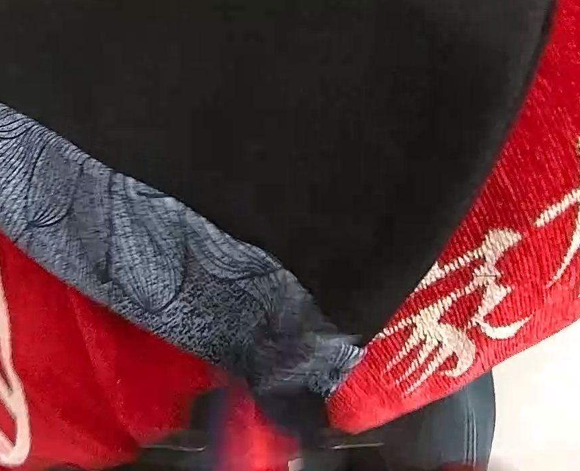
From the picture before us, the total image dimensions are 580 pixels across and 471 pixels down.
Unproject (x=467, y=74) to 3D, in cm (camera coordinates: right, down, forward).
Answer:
(3.5, -3.2, 7.1)

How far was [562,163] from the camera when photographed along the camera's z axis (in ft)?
0.231

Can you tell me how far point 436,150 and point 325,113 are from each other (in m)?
0.024

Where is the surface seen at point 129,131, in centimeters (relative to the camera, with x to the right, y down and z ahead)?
(-4.2, -2.8, 9.9)

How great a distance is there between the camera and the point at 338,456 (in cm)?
7.4

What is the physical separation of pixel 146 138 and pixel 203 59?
0.025 m

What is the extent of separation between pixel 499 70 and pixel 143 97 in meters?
0.083

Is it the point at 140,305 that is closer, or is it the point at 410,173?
the point at 410,173

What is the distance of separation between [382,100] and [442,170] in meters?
0.018

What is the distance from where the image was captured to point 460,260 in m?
0.083

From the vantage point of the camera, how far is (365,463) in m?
0.071

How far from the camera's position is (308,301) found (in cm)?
9.2

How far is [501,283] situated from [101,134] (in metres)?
0.109

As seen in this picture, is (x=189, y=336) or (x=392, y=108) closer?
(x=392, y=108)

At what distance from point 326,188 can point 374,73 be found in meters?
0.026

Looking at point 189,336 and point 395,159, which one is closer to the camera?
point 395,159

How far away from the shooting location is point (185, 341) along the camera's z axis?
103mm

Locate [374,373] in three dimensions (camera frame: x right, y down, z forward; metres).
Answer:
(0.021, 0.034, 0.096)

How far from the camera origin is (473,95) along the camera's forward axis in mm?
72

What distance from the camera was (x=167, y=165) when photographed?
0.097m

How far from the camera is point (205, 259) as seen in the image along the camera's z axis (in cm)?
9.7
